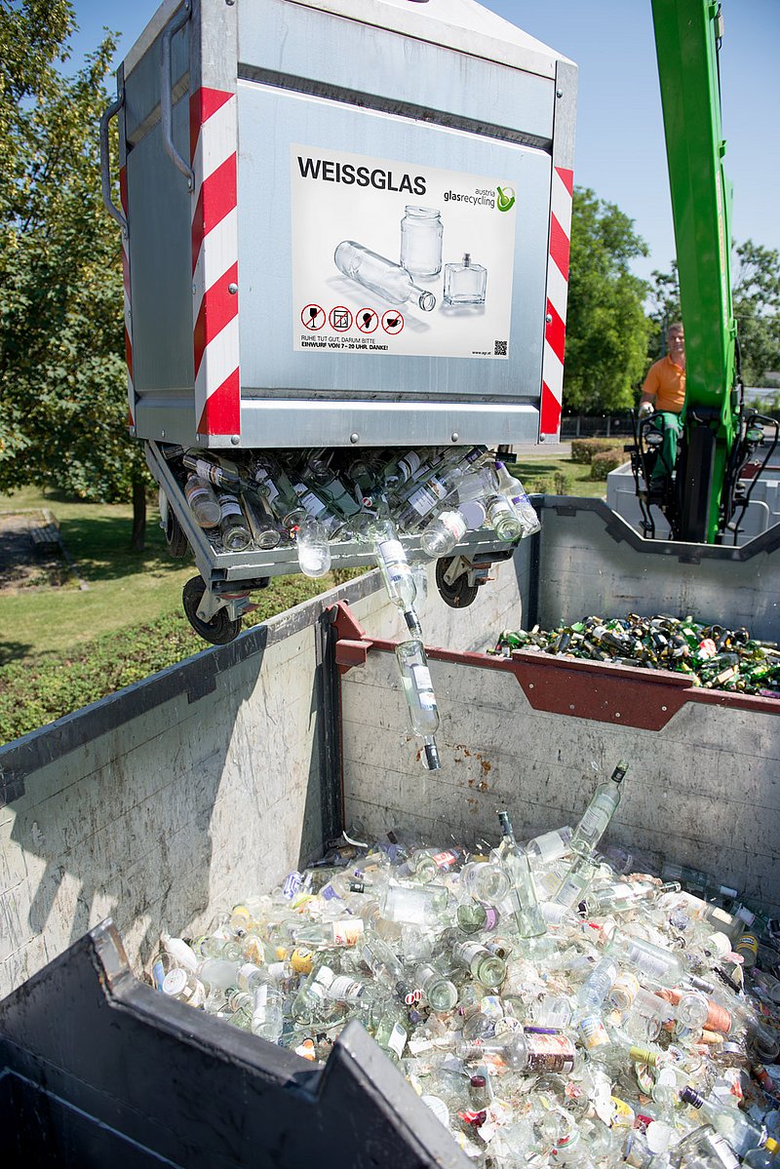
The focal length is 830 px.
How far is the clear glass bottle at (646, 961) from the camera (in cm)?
367.6
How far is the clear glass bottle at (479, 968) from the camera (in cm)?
355.7
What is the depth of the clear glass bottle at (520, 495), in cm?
394.9
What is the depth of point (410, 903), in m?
4.043
